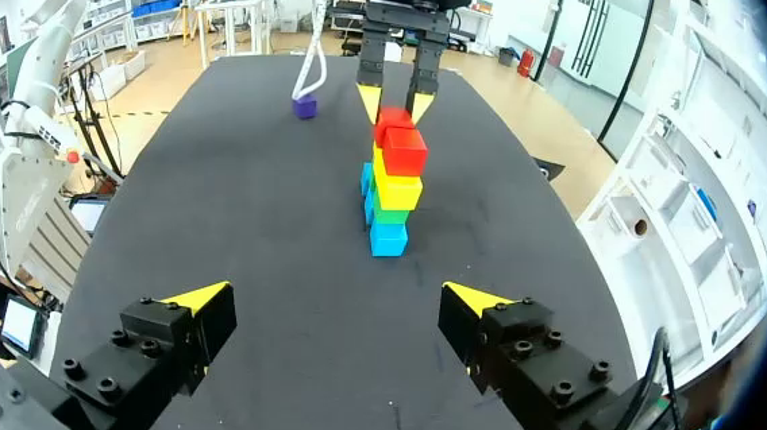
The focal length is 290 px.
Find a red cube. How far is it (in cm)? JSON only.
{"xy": [407, 152], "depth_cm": 22.6}
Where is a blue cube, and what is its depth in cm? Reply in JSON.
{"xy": [388, 237], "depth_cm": 26.9}
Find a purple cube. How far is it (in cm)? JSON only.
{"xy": [304, 105], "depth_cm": 44.4}
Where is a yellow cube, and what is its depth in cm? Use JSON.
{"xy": [397, 190], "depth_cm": 23.8}
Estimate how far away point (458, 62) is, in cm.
338.0
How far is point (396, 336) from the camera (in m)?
0.224
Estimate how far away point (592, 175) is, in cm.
188.1
